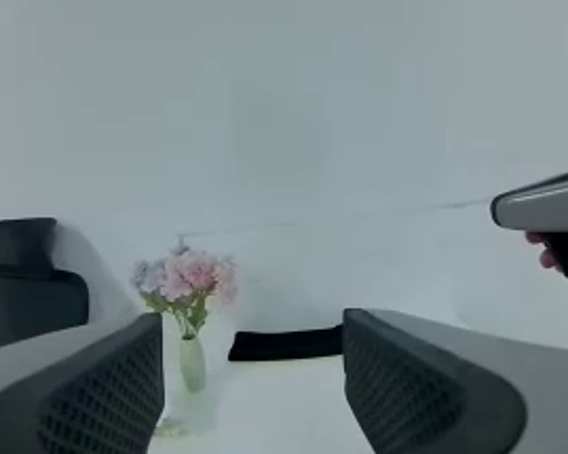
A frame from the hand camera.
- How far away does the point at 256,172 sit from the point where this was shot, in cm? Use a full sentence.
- The point at 256,172 lies at roughly 82.0 centimetres from the camera.
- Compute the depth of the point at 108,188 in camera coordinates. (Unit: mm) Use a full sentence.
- The distance between the lens and the point at 108,188 is 834 millimetres.
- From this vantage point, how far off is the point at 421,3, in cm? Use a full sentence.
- Along the camera's viewing axis, the point at 421,3 is 72.6 centimetres out.
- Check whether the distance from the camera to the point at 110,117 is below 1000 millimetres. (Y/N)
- Y.
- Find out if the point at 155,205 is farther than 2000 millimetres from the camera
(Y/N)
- N.
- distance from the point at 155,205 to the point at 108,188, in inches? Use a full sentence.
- The Euclidean distance from the point at 155,205 to the point at 108,188 measures 6.0 inches.
